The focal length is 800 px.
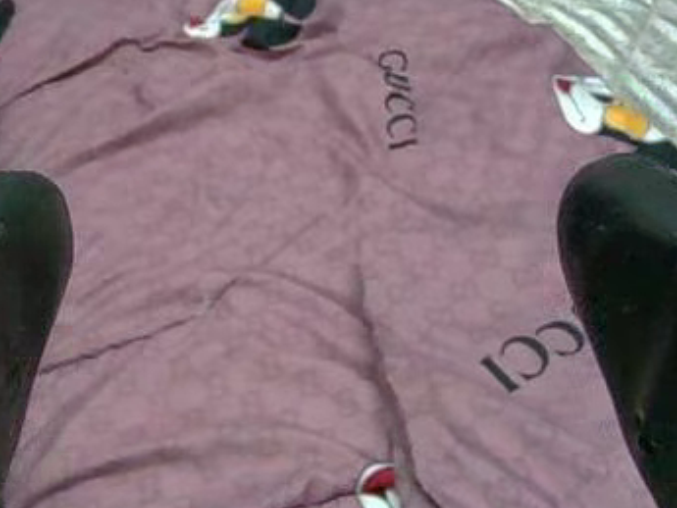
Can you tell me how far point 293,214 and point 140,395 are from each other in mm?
161

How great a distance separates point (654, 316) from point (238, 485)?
0.356 metres

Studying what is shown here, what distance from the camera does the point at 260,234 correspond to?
52.9 centimetres

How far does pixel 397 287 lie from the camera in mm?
468

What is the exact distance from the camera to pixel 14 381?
0.085 meters

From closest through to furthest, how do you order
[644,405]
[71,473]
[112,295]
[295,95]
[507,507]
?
1. [644,405]
2. [507,507]
3. [71,473]
4. [112,295]
5. [295,95]

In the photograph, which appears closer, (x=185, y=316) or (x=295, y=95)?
(x=185, y=316)

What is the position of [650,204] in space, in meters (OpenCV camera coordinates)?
(0.033, -0.005, 0.088)

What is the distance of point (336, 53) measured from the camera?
64.5 cm

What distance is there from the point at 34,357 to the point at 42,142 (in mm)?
571

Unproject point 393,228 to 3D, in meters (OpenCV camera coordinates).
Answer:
(0.034, -0.017, 0.526)

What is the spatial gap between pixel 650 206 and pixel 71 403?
419 millimetres

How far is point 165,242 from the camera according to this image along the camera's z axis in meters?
0.529

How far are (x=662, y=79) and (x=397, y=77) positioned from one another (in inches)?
8.69

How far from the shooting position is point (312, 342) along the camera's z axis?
1.542 feet

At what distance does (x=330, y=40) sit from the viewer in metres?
0.661

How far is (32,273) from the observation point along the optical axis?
8.9 centimetres

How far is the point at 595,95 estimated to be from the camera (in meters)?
0.616

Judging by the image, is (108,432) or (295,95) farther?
(295,95)

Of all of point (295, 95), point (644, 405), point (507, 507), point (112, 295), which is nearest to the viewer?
point (644, 405)

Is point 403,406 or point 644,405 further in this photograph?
point 403,406

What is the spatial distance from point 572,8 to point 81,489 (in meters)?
0.591

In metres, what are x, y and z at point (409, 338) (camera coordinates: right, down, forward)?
(0.036, 0.044, 0.438)
